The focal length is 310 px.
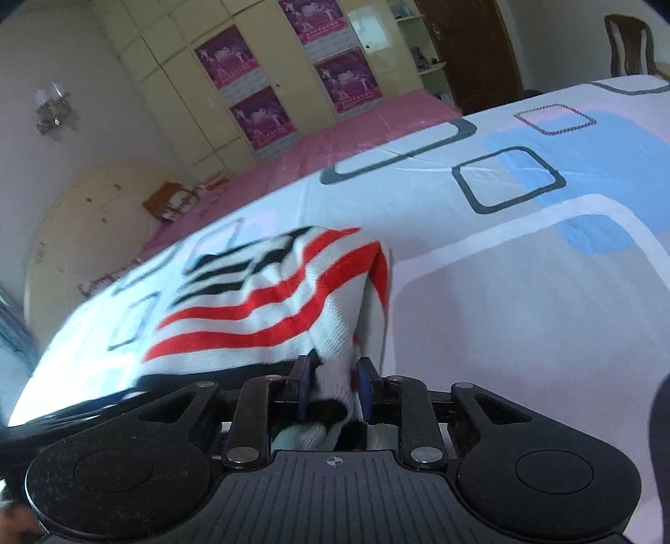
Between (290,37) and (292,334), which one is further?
(290,37)

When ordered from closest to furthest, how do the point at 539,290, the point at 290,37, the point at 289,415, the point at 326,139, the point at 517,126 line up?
the point at 289,415, the point at 539,290, the point at 517,126, the point at 326,139, the point at 290,37

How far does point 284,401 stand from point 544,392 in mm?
143

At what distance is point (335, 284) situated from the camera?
0.203m

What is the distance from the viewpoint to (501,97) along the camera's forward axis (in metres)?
2.315

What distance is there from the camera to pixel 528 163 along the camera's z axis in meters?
0.281

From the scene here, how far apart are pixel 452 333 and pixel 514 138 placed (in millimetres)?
310

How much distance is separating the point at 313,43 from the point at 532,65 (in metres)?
2.094

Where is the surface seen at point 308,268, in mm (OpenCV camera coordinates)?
(-19, -15, 221)

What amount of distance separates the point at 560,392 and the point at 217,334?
212 millimetres

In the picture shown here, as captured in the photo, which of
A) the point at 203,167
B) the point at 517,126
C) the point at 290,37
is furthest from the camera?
the point at 203,167

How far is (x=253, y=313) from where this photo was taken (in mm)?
222

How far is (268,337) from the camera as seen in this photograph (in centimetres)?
19.2

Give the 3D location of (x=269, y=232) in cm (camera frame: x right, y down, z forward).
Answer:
(-9.2, -7.9, 42.4)

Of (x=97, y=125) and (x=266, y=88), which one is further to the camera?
(x=266, y=88)

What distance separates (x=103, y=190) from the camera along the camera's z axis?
4.700 feet

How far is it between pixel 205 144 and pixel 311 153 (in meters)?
1.420

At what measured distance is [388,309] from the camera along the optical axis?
9.40 inches

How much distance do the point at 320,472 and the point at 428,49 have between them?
10.194ft

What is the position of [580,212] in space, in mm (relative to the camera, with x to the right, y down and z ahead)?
(214, -67, 204)

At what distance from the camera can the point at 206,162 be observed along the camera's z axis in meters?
2.404

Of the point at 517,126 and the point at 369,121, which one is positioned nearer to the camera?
the point at 517,126

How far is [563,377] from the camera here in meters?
0.138
